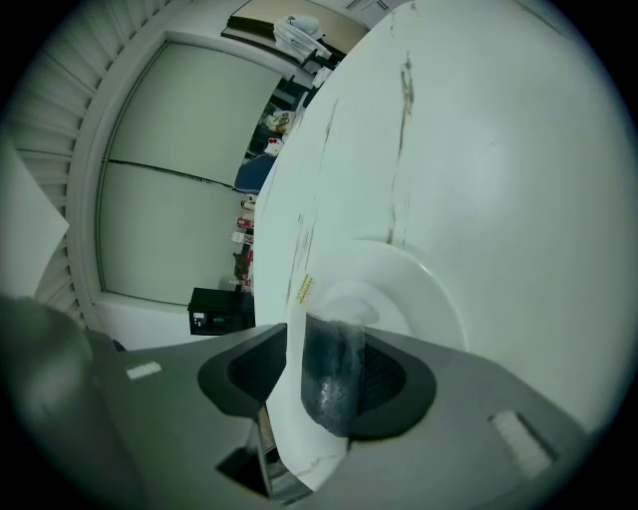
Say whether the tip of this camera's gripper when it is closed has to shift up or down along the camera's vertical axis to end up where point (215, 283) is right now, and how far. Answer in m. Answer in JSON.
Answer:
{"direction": "down", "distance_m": 0.395}

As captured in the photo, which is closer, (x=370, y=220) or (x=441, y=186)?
(x=441, y=186)

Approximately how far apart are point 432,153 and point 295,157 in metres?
0.261

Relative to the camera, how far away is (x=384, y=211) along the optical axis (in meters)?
0.098

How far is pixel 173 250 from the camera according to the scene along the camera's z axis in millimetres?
1603

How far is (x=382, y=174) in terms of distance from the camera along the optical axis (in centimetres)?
10.2

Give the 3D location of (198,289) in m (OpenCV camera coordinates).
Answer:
(-1.458, 0.447, 1.615)

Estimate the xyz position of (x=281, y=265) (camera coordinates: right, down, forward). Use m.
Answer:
(-0.050, 0.018, 0.228)

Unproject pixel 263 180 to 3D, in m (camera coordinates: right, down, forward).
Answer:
(-0.383, -0.558, 1.049)

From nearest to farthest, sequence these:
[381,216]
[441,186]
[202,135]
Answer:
[441,186]
[381,216]
[202,135]

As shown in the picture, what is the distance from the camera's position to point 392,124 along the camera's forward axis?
96 mm

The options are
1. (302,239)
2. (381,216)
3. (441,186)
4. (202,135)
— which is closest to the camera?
(441,186)

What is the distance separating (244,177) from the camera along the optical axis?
1.055m

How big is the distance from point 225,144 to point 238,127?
0.295m

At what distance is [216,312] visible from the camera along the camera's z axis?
4.706ft

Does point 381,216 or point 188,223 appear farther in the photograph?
point 188,223

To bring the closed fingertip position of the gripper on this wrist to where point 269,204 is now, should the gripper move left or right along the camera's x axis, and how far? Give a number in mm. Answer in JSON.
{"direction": "left", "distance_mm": 101}

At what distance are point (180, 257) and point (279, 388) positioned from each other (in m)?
2.332

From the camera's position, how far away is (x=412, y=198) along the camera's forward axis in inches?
3.22

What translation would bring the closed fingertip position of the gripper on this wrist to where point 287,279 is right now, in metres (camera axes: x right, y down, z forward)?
(-0.030, -0.018, 0.099)

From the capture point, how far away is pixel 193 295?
1.486m

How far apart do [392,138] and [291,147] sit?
0.933 feet

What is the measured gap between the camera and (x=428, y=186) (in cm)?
7.4

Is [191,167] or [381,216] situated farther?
[191,167]

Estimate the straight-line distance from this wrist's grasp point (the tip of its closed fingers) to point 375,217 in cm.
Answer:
9.5

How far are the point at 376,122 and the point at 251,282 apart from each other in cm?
173.3

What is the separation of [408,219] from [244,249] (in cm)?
232.3
